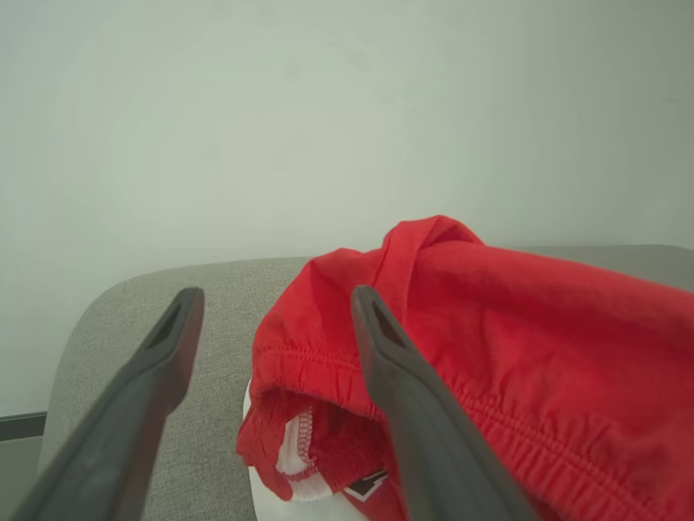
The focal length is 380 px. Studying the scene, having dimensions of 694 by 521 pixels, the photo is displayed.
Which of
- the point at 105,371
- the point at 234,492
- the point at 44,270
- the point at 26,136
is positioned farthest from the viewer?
the point at 44,270

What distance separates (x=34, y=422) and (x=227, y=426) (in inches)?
18.73

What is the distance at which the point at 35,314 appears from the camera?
1.308ft

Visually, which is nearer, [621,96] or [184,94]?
[184,94]

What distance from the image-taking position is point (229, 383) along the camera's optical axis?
0.768ft

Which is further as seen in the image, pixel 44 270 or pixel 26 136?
pixel 44 270

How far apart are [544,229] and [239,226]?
1.562 ft

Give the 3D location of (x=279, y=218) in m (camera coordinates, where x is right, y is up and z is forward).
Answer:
(-0.080, 0.052, 0.453)

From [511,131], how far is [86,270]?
1.756 feet

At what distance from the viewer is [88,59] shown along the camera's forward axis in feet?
0.992

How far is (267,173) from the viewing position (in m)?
0.418

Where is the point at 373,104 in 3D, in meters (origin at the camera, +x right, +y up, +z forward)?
(0.028, 0.165, 0.420)

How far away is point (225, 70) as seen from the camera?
34.9cm

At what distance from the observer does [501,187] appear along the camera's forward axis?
55.0 centimetres

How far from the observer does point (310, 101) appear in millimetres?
394

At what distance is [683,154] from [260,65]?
2.244 feet

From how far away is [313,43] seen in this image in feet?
1.201

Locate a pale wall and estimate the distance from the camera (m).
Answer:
[108, 137], 0.338 m
